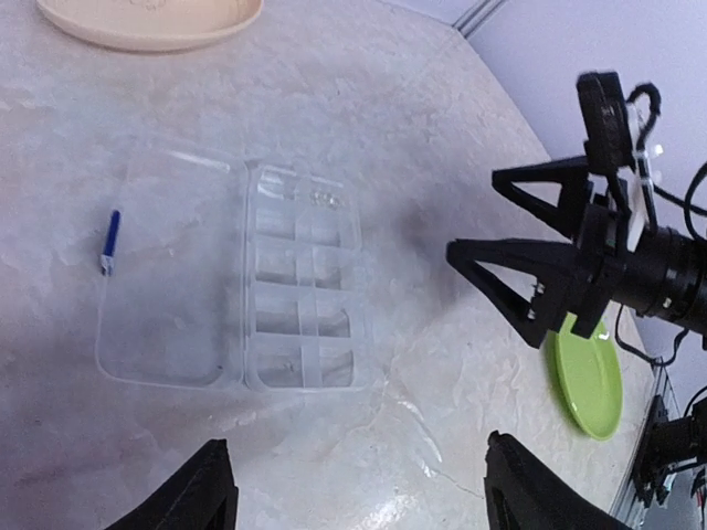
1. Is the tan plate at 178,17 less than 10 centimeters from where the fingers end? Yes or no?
no
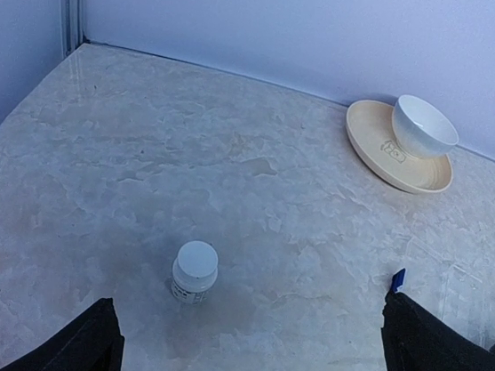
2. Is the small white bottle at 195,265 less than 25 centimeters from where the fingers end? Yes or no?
yes
